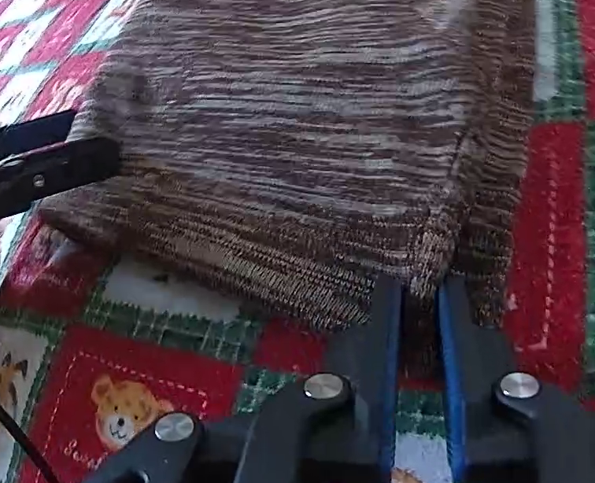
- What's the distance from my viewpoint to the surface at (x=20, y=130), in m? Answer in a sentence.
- The surface at (x=20, y=130) is at a depth of 0.249 m.
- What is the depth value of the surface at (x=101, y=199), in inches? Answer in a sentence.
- The distance from the camera to the surface at (x=101, y=199) is 7.4 in.
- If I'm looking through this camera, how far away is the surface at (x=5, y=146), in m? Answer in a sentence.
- From the viewpoint of this photo, the surface at (x=5, y=146) is 0.243 m away.
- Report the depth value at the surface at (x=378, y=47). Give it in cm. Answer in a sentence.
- The camera is separated from the surface at (x=378, y=47) by 15.0 cm.
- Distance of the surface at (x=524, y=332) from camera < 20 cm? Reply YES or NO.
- YES
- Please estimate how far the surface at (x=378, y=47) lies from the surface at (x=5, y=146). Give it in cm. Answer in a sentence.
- The straight-line distance between the surface at (x=378, y=47) and the surface at (x=5, y=146) is 22.2 cm.
